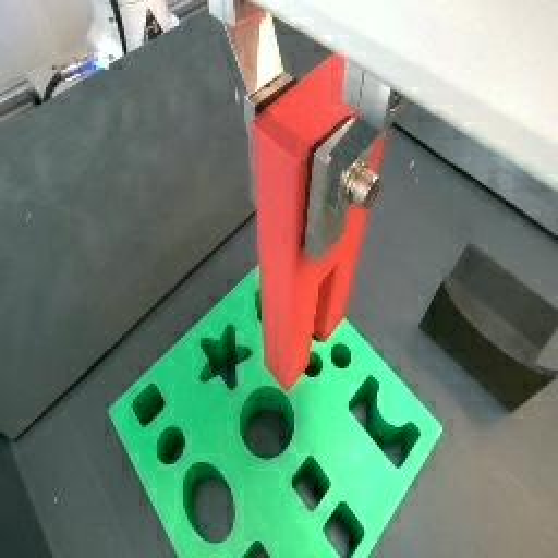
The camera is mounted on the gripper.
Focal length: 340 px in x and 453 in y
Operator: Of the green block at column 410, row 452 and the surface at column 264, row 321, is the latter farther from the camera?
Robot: no
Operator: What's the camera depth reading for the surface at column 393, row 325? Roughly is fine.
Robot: 425 mm
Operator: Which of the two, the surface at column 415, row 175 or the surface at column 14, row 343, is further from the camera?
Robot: the surface at column 415, row 175
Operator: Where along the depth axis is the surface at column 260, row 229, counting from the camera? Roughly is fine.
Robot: 155 mm
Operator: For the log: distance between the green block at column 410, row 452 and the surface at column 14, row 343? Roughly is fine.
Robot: 405 mm
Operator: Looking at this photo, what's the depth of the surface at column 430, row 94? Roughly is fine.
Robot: 72 mm
